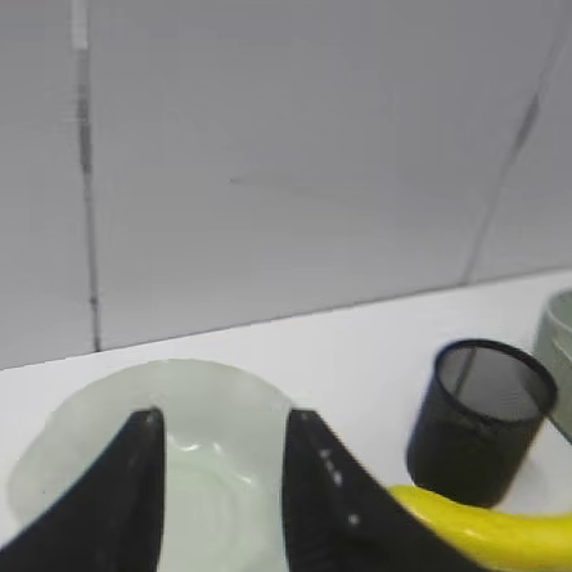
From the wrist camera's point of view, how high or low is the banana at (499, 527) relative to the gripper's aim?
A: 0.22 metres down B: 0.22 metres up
A
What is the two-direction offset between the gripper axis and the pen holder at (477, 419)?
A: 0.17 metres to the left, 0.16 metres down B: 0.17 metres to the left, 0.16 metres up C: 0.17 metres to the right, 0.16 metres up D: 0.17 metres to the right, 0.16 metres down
D
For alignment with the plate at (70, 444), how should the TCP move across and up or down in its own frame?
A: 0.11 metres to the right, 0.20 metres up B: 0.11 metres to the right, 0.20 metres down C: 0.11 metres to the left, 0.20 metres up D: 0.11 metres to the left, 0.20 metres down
D
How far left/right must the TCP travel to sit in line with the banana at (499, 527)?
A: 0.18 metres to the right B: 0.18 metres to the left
A
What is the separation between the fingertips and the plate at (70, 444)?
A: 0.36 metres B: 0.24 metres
A
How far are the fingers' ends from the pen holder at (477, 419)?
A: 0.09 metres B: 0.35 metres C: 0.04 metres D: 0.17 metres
B
